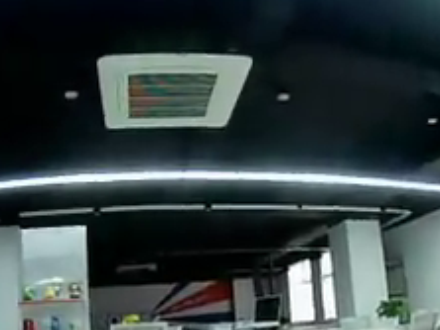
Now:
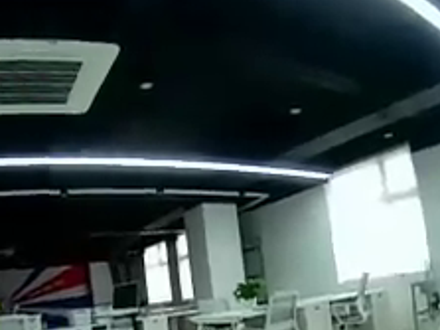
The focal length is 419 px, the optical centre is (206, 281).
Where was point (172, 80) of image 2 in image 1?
[307, 91]
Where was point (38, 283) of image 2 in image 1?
[181, 297]
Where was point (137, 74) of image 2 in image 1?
[272, 85]
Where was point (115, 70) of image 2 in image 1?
[250, 82]
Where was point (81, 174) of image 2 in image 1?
[221, 189]
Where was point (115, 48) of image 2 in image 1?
[247, 60]
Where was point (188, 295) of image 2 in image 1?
[331, 314]
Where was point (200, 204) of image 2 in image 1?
[343, 221]
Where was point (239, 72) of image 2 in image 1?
[372, 82]
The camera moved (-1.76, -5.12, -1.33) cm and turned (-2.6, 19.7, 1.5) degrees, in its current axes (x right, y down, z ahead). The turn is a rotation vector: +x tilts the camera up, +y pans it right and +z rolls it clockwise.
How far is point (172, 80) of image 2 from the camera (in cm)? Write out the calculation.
Match in image 1: (307, 91)
Lens distortion: too large to triangulate
Depth ≈ 302.6 cm
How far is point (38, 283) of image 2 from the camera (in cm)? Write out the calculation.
Match in image 1: (181, 297)
Lens distortion: too large to triangulate
Depth ≈ 539.1 cm
